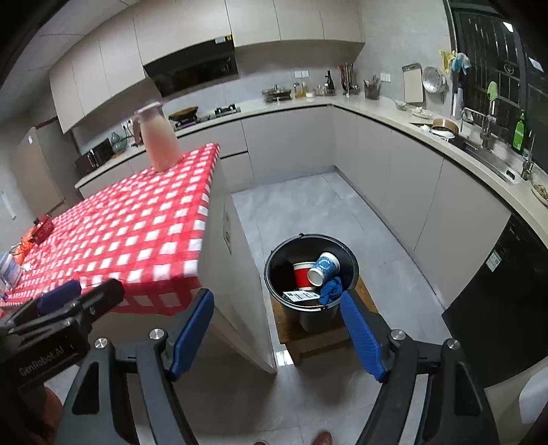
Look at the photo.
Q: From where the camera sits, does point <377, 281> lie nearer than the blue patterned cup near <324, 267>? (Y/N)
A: N.
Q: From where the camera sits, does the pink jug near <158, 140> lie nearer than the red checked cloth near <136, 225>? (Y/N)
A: N.
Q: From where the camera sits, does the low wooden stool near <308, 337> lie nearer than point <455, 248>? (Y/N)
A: Y.
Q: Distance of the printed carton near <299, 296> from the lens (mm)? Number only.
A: 569
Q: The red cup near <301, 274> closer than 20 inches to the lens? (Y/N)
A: N.
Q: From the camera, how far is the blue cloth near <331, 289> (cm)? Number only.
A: 56.7
